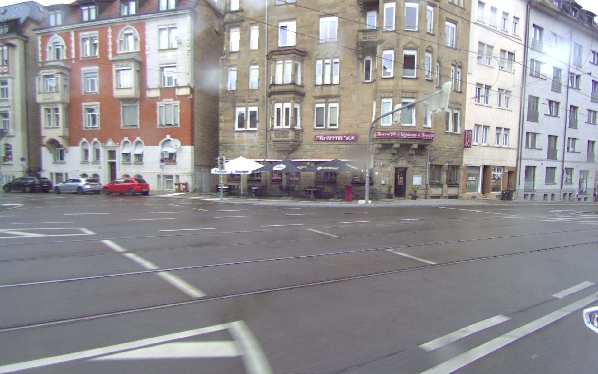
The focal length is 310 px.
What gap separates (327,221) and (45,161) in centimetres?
3752

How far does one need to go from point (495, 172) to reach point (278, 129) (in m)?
21.9

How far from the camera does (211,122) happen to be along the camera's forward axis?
3264cm

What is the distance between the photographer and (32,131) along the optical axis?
118 ft

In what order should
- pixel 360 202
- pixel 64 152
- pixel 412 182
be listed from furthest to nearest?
pixel 64 152, pixel 412 182, pixel 360 202

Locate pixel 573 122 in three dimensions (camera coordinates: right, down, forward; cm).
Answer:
(3257, -764, 3665)

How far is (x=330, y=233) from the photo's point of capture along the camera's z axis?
851 cm

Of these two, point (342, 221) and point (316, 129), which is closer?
point (342, 221)

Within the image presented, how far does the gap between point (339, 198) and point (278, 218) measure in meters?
12.3

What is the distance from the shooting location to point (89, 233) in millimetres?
7324

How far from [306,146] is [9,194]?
1931 cm

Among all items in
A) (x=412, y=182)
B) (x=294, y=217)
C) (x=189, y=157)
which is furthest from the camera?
(x=189, y=157)

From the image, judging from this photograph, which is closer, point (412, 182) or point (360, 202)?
point (360, 202)

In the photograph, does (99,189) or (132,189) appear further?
(99,189)

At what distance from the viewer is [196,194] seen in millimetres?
23826

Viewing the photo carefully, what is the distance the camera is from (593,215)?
17.2m

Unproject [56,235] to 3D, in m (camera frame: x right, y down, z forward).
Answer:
(-5.54, 1.00, 6.96)

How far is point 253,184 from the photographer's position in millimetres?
25563

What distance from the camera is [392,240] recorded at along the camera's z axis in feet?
26.2

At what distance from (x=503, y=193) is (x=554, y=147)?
11.3m

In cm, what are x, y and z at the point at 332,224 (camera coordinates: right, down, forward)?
(103, 111, 1009)

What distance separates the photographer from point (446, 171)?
89.3 ft

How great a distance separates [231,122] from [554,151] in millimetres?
35743
